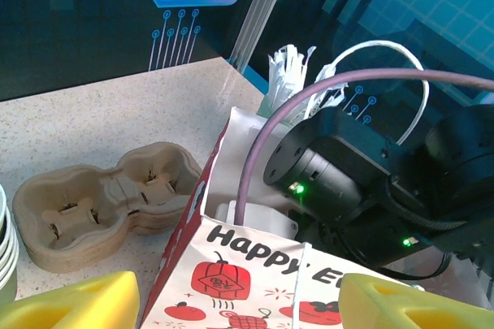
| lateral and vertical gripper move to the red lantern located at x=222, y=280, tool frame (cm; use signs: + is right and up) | -1, -10 |
